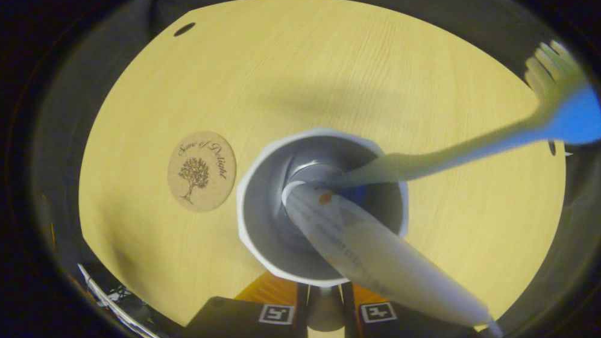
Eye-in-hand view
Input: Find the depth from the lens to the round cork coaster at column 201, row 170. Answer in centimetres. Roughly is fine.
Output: From where the picture was taken, the round cork coaster at column 201, row 170 is about 17 cm away.
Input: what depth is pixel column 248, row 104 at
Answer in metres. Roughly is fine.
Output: Pixel column 248, row 104 sits 0.18 m from the camera.
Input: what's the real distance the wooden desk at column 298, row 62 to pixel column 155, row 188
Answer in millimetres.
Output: The estimated distance from pixel column 155, row 188 to the wooden desk at column 298, row 62 is 215 mm.
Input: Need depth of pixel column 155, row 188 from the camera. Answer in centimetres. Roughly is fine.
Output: Seen from the camera, pixel column 155, row 188 lies at a depth of 18 cm.
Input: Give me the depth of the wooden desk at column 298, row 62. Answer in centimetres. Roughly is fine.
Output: From the lens, the wooden desk at column 298, row 62 is about 18 cm away.
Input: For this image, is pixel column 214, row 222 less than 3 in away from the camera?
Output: No.
